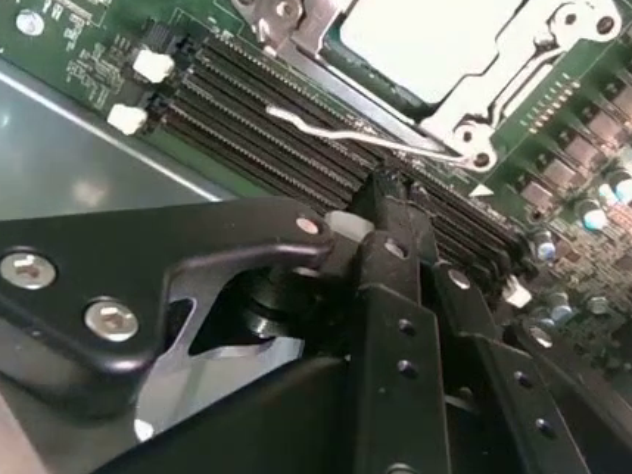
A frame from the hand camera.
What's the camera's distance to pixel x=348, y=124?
Maybe 0.197 metres.

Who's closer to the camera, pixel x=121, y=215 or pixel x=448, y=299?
Pixel x=121, y=215 is the nearer one.

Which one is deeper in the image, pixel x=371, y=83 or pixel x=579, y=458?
Pixel x=371, y=83 is the farther one.

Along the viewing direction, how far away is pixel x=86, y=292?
0.073 metres, roughly.

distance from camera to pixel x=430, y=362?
The camera is 0.085 metres from pixel x=430, y=362.

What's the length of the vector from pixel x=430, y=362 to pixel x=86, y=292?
Around 0.048 metres, point to point.

